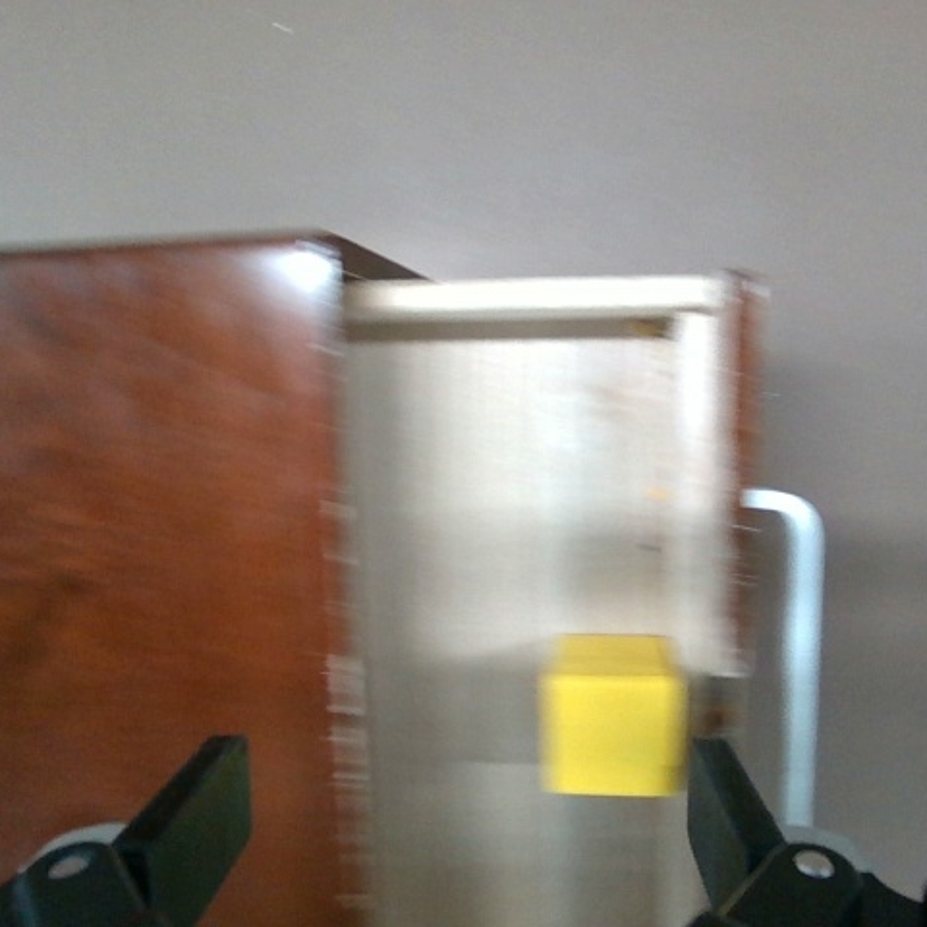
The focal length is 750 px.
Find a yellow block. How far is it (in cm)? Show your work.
Location: (613, 694)
Edges: (613, 636), (613, 794)
Size in the image = 794 − 636 = 158 px
Actual size ≈ 6.1 cm
Distance = focal length × actual size ÷ size in the image = 750 × 6.1 ÷ 158 = 29.0 cm
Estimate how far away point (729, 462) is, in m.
0.26
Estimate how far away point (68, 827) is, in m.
0.28
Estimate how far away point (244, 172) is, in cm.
44.9
